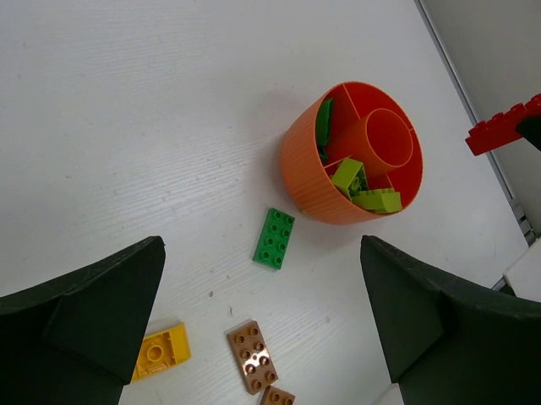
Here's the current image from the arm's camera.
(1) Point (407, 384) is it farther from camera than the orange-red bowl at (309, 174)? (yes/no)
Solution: no
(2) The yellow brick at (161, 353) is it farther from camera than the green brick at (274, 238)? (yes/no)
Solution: no
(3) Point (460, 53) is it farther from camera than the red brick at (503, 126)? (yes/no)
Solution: yes
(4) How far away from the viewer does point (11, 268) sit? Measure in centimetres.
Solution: 27 cm
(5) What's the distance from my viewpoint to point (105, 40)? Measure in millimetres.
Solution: 341 mm
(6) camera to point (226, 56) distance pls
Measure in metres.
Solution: 0.40 m
